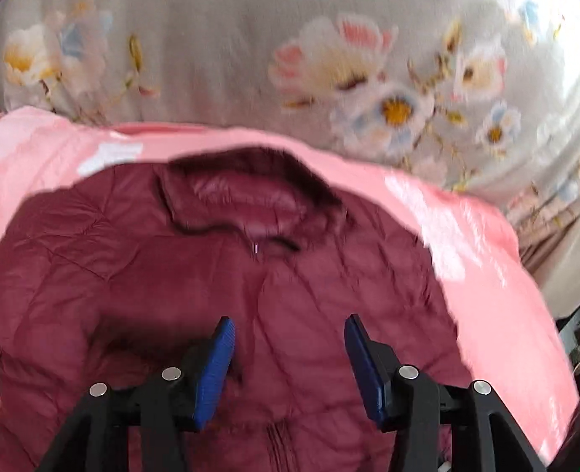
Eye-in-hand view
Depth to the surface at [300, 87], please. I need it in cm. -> Roughly 38.6 cm.
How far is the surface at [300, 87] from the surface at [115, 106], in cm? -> It's about 33.6 cm.
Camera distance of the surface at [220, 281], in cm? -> 24.5 cm or so.
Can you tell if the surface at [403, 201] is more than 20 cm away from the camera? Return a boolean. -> True
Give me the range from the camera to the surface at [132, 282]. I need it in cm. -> Maybe 20.7 cm.
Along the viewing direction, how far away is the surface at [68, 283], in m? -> 0.177 m from the camera.
